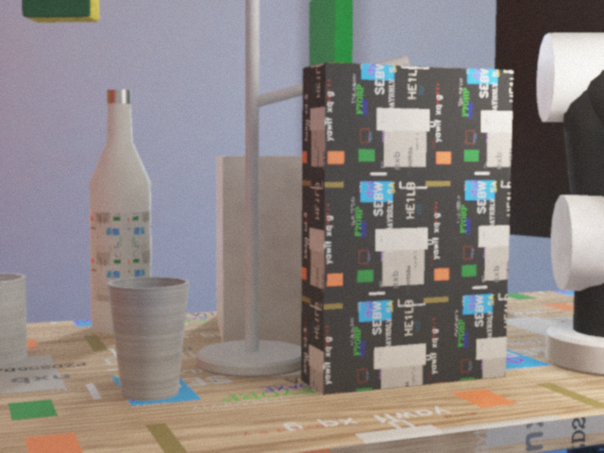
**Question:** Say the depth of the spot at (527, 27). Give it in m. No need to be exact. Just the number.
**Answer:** 1.31

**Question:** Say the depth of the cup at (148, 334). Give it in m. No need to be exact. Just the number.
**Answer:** 0.79

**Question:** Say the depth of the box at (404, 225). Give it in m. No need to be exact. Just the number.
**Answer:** 0.84

